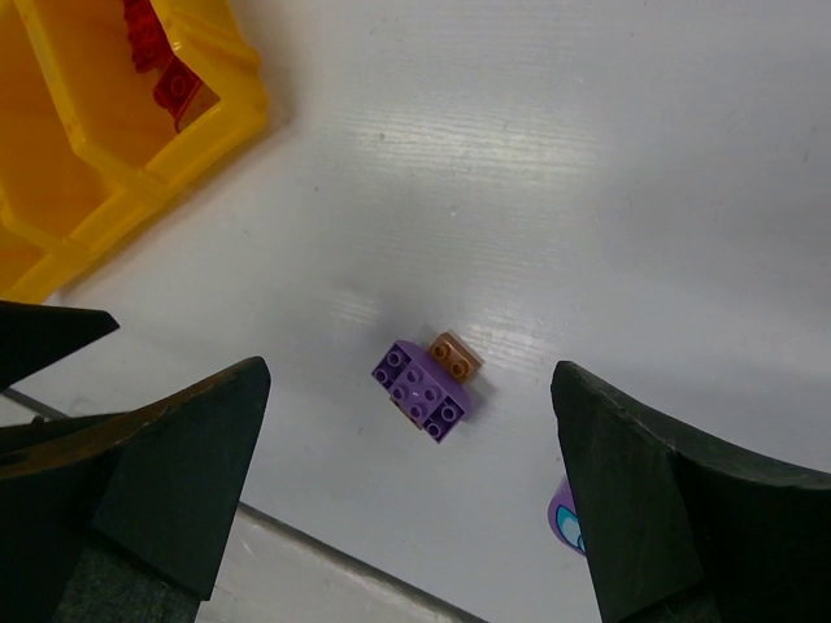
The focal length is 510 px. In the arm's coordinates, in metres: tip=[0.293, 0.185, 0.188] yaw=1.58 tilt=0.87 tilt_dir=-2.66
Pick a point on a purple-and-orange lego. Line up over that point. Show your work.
Purple-and-orange lego: at (423, 383)
Spot straight below the gripper: (557, 307)
Error right in the picture ≈ -0.074 m
Error up in the picture ≈ -0.049 m
Picture right, in the arm's axes = (cos(yaw), sin(yaw)) = (cos(1.58), sin(1.58)) = (-0.009, 1.000)
Picture up, in the arm's axes = (-sin(yaw), cos(yaw)) = (-1.000, -0.009)
Move = error right · picture right + error up · picture up = -0.074 · (-0.009, 1.000) + (-0.049) · (-1.000, -0.009) = (0.050, -0.074) m
New position = tip + move = (0.293, 0.185) + (0.050, -0.074) = (0.343, 0.111) m
Distance to move = √(0.050² + (-0.074)²) = 0.089 m
Lined up to begin with (within 0.02 m)? 0.089 ≥ 0.02, so no
